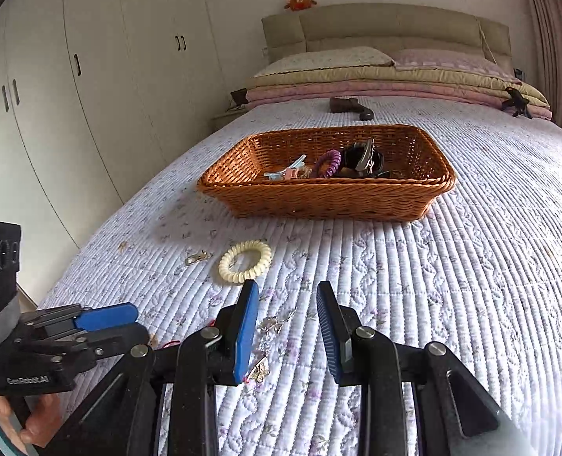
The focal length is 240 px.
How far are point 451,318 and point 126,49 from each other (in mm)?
1656

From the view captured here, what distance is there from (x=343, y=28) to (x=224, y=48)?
3.275ft

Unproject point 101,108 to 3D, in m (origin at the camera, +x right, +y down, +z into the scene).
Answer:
(-0.909, -0.593, 0.851)

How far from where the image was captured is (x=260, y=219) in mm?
299

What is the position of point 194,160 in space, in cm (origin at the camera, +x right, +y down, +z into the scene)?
(-21.5, -16.7, 55.8)

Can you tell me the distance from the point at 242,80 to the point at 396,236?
2020 millimetres

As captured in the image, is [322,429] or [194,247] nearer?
[322,429]

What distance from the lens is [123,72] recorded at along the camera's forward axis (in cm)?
91.2

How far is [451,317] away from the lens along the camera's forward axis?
0.473 ft

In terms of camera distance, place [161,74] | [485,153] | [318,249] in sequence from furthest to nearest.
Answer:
1. [161,74]
2. [485,153]
3. [318,249]

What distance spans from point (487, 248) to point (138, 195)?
608 mm

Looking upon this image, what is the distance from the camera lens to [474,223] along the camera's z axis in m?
0.211

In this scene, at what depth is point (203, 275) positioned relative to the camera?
242 millimetres

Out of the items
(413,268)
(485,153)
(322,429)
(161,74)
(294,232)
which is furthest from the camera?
(161,74)

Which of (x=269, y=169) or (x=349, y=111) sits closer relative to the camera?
(x=269, y=169)

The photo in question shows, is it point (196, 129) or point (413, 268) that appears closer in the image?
point (413, 268)

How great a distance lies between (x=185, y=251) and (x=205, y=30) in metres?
2.068

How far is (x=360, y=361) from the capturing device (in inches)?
2.71

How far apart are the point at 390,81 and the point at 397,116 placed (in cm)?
47.0

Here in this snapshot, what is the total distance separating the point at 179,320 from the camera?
0.198 meters

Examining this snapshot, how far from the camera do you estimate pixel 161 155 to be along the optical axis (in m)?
1.310

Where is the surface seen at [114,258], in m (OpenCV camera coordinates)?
(-0.253, 0.047, 0.301)

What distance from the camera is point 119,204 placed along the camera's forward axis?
1060 millimetres
